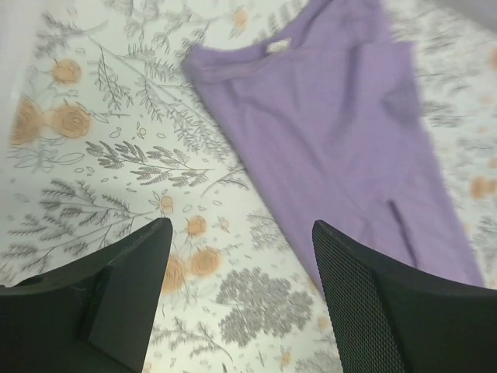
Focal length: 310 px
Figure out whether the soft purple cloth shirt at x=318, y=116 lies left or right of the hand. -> Should be right.
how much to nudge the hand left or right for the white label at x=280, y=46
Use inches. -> 1.6 inches to the right or so.
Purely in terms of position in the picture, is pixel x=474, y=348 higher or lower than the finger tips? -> Pixel x=474, y=348 is lower in the picture.
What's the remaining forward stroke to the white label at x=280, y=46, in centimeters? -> 23.7 centimeters ahead.
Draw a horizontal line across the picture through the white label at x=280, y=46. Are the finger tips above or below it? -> In the picture, the finger tips are below the white label at x=280, y=46.
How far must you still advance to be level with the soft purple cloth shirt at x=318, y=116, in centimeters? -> 20.4 centimeters along the approach axis.
